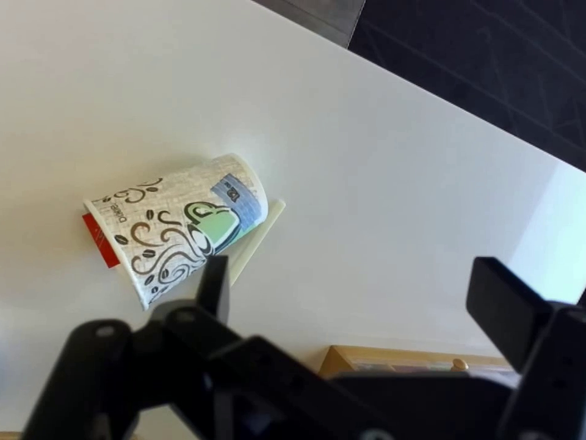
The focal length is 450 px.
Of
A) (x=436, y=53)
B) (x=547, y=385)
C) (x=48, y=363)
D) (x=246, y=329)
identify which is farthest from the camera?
(x=436, y=53)

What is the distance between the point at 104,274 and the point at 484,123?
1.356ft

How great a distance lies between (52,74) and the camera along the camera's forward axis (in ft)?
0.951

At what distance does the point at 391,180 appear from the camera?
0.464 m

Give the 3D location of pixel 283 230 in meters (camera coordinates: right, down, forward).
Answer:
(-0.009, 0.010, 0.422)

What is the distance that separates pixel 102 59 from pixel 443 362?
1.684 ft

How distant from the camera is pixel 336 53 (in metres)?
0.384

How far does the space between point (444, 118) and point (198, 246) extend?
0.298 metres

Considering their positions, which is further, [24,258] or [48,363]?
[48,363]

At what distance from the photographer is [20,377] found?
34.6cm

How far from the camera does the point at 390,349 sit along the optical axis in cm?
54.6

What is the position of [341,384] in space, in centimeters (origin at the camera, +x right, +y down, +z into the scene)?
(1.0, 3.3, 9.0)

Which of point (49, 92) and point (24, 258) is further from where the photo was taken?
point (24, 258)

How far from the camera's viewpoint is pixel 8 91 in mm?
281

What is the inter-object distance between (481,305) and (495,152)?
41.7 centimetres

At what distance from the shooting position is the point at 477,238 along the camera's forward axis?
0.561 m

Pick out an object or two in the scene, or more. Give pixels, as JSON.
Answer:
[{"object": "red packet", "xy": [99, 239]}]

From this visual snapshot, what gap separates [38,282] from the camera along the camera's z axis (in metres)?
0.330
